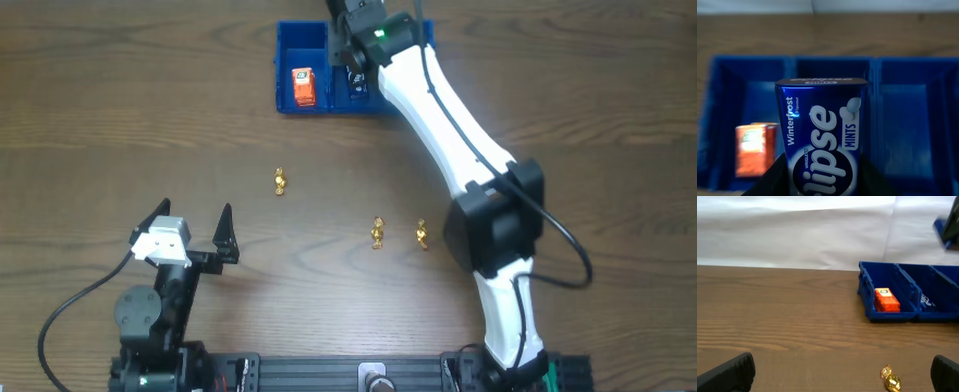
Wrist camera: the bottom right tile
Please report the distance between the lens and the gold-wrapped candy at (891, 381).
(A) 55.7 centimetres
(B) 26.5 centimetres
(C) 116.7 centimetres
(D) 12.7 centimetres
(B) 26.5 centimetres
Before grasping the gold-wrapped candy at (891, 381), what lateral and vertical alignment move is needed?
(A) 6.9 centimetres right and 15.3 centimetres down
(B) 6.9 centimetres right and 15.3 centimetres up
(C) 6.9 centimetres left and 15.3 centimetres up
(D) 6.9 centimetres left and 15.3 centimetres down
(A) 6.9 centimetres right and 15.3 centimetres down
